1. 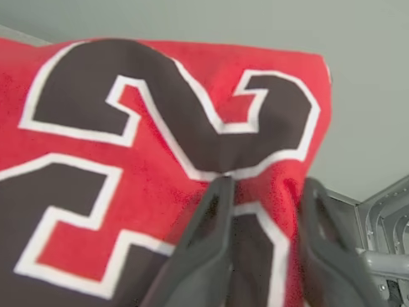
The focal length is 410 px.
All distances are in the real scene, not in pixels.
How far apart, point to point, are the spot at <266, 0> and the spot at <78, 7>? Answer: approximately 23.3 cm
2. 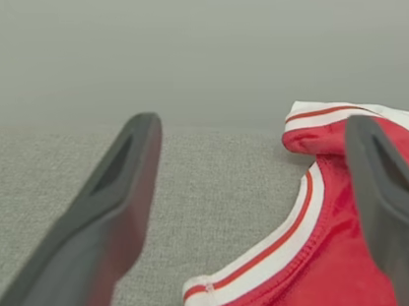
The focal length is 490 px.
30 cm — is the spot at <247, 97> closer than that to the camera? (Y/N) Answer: N
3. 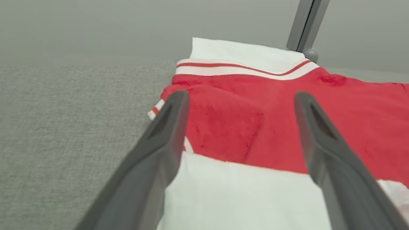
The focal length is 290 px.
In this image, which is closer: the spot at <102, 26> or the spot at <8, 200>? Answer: the spot at <8, 200>
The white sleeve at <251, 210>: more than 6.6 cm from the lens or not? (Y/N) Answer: Y
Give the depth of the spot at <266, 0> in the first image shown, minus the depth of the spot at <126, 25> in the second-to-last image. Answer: -15.4 cm
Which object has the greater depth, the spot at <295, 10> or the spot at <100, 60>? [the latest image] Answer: the spot at <295, 10>
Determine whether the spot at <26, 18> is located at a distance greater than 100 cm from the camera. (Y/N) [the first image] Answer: N
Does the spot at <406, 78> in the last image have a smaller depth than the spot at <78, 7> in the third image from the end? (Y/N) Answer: Y
